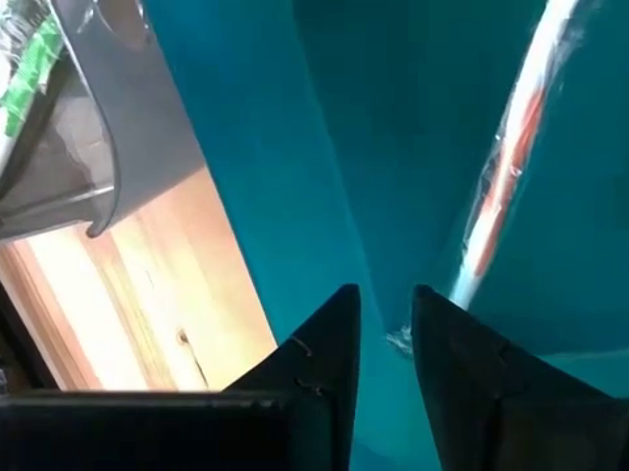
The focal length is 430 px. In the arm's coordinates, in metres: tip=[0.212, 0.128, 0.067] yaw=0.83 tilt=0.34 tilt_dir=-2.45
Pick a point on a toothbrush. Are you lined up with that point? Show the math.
Toothbrush: at (39, 54)
Spot straight below the gripper: (429, 239)
Error right in the picture ≈ -0.157 m
Error up in the picture ≈ 0.072 m
Picture right, in the arm's axes = (cos(yaw), sin(yaw)) = (cos(0.83), sin(0.83)) = (0.675, 0.738)
Picture up, in the arm's axes = (-sin(yaw), cos(yaw)) = (-0.738, 0.675)
Move = error right · picture right + error up · picture up = -0.157 · (0.675, 0.738) + 0.072 · (-0.738, 0.675) = (-0.159, -0.067) m
Goal = tip + move = (0.212, 0.128) + (-0.159, -0.067) = (0.053, 0.061) m
Distance to move = √((-0.159)² + (-0.067)²) = 0.173 m
Lined up (within 0.02 m)? 0.173 ≥ 0.02, so no
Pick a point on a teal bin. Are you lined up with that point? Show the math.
Teal bin: at (342, 92)
Spot straight below the gripper: (429, 239)
Error right in the picture ≈ -0.034 m
Error up in the picture ≈ 0.056 m
Picture right, in the arm's axes = (cos(yaw), sin(yaw)) = (cos(0.83), sin(0.83)) = (0.675, 0.738)
Picture up, in the arm's axes = (-sin(yaw), cos(yaw)) = (-0.738, 0.675)
Move = error right · picture right + error up · picture up = -0.034 · (0.675, 0.738) + 0.056 · (-0.738, 0.675) = (-0.064, 0.013) m
Goal = tip + move = (0.212, 0.128) + (-0.064, 0.013) = (0.148, 0.141) m
Distance to move = √((-0.064)² + 0.013²) = 0.065 m
Lined up (within 0.02 m)? 0.065 ≥ 0.02, so no
